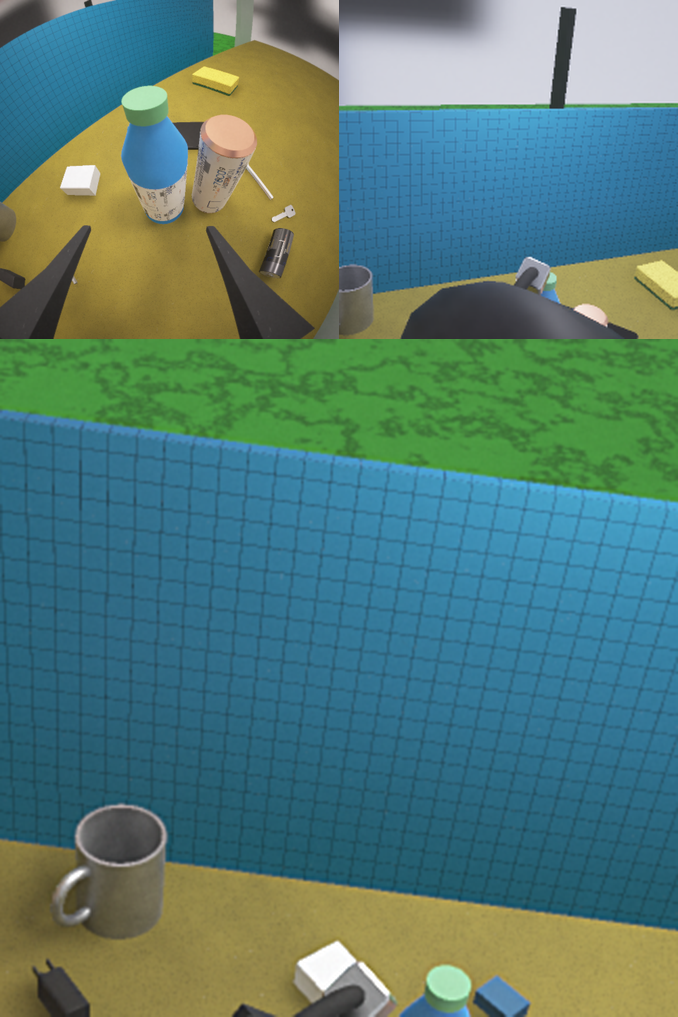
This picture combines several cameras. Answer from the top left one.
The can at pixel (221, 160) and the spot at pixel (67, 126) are 682mm apart.
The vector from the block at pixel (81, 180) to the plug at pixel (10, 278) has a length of 210mm.
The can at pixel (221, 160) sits 139mm from the camera.
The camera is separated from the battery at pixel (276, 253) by 172mm.
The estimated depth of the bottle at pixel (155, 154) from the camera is 122mm.
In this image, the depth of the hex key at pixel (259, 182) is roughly 257mm.
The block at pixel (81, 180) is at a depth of 248mm.
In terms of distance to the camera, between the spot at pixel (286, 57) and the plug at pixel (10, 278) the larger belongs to the spot at pixel (286, 57).
